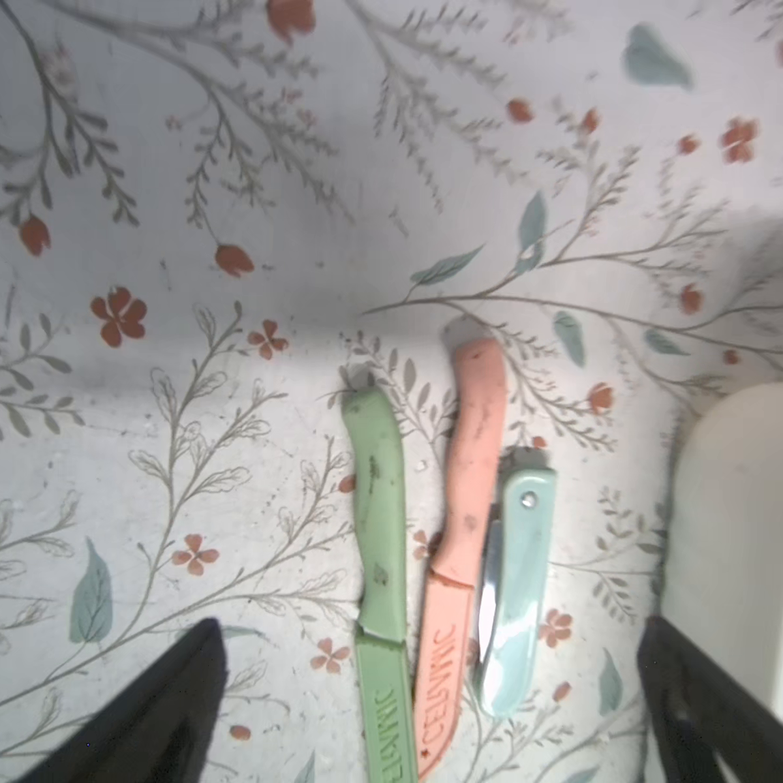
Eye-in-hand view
Input: aligned with the green knife at <379, 543> within 2 cm?
(a) No
(b) Yes
Output: (a)
Input: Would you say the pink knife at <464, 529> is less than 4 cm from the gripper's fingertips?
(a) Yes
(b) No
Output: (b)
Input: Estimate the distance from the fingertips to the folded light-blue knife at <516, 590>.
(a) 8 cm
(b) 34 cm
(c) 17 cm
(d) 4 cm
Output: (a)
Input: How far does the hand need to go straight ahead to be even with the green knife at <379, 543>?
(a) 5 cm
(b) 10 cm
Output: (a)
